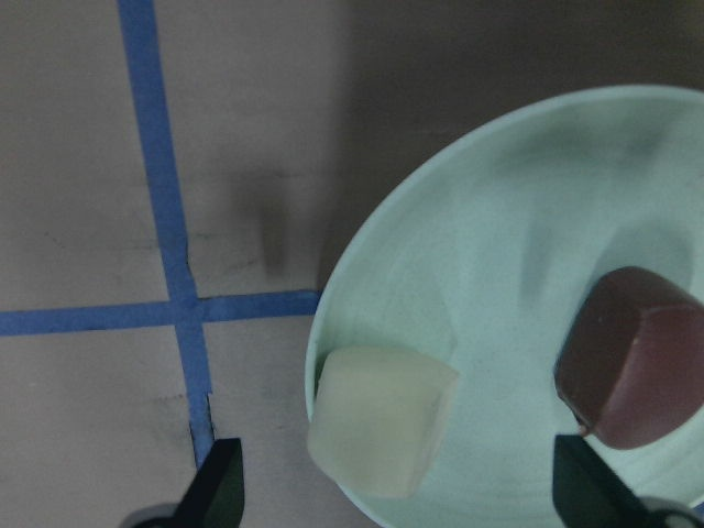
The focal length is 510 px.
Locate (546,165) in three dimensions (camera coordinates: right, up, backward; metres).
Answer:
(0.065, 0.033, -0.174)

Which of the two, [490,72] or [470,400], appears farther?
[470,400]

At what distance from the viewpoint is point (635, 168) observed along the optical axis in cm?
17.8

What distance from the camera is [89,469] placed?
0.214 meters

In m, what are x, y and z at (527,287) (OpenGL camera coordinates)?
(0.065, -0.009, -0.195)

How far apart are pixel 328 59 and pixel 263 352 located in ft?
0.360

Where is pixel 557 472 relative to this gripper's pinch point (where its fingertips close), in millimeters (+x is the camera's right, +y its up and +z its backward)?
(45, -1, 17)

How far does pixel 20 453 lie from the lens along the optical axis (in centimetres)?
20.8

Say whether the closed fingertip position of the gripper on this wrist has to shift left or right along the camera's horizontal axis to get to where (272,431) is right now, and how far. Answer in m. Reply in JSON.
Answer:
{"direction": "left", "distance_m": 0.048}

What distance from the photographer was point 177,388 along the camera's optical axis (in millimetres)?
202

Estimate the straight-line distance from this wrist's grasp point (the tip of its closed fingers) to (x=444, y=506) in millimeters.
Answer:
85

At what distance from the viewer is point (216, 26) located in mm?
153

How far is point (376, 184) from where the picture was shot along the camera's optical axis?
176 mm

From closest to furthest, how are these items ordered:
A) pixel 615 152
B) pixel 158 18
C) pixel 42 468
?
pixel 158 18
pixel 615 152
pixel 42 468

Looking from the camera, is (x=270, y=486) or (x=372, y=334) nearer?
(x=372, y=334)

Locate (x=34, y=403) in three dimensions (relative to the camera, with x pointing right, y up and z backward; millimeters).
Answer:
(-127, -55, -199)

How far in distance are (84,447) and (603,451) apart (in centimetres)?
22.6

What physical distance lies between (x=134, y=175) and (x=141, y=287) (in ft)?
0.136

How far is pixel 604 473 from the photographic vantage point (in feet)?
0.397

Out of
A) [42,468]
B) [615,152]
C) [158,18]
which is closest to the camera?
[158,18]

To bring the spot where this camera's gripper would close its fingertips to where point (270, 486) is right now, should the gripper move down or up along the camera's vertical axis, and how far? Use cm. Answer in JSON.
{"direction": "down", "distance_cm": 4.2}

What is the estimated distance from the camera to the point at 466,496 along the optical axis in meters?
0.228

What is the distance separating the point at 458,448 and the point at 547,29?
168mm

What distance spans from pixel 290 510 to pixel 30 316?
0.456 feet

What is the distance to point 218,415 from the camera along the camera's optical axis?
209 millimetres

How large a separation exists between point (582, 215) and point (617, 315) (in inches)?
1.48

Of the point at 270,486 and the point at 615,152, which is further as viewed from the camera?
the point at 270,486
